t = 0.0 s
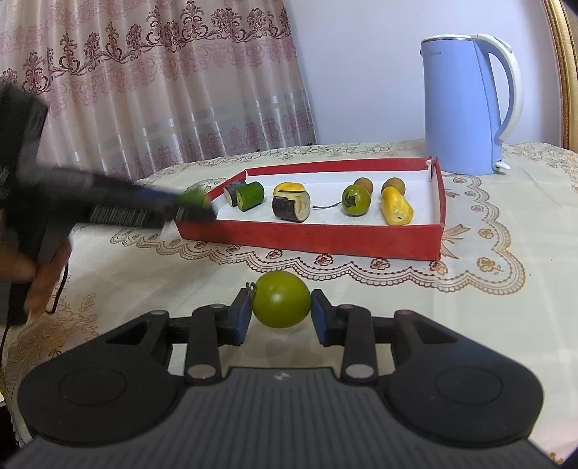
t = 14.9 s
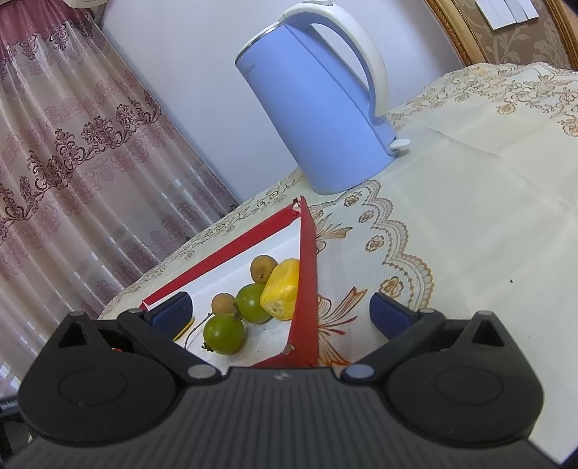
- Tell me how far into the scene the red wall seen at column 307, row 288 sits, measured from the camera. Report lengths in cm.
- 18.2 centimeters
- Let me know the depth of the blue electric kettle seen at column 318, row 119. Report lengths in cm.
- 30.4 centimeters
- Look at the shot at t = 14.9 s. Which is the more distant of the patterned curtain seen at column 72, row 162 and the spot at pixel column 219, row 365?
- The patterned curtain seen at column 72, row 162
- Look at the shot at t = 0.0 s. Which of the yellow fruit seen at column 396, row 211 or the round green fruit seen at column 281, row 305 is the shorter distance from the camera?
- The round green fruit
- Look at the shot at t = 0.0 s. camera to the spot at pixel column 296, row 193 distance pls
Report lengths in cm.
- 30.8 centimeters
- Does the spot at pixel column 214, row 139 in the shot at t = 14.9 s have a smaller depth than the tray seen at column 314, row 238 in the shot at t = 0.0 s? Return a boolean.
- False
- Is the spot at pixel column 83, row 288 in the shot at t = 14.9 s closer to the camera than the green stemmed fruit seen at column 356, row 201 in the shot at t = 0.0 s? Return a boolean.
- False
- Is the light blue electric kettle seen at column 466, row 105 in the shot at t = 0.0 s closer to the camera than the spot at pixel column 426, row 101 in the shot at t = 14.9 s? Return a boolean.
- True
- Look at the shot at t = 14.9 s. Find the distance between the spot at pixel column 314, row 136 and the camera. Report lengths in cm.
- 31.8 centimeters
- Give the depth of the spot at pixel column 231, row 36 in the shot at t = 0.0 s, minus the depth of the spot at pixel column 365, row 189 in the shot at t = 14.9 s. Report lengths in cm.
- 74.0 centimeters
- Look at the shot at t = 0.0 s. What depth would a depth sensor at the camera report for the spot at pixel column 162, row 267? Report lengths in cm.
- 29.4 centimeters
